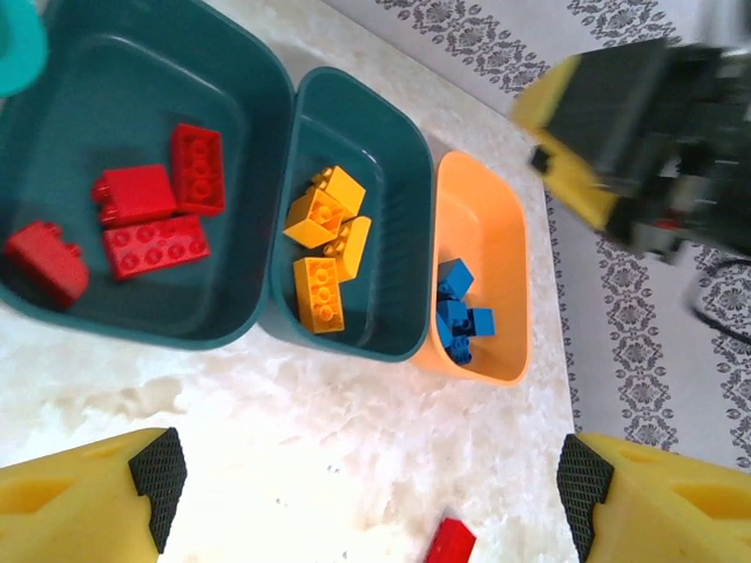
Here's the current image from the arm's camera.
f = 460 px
> Seen from the camera, does the red lego brick @ column 51, row 263 appear farther or closer than the orange lego @ column 317, row 280?
closer
> Relative to the orange lego @ column 317, row 280, which way is the red lego brick @ column 51, row 263 in the photo: right or left?
left
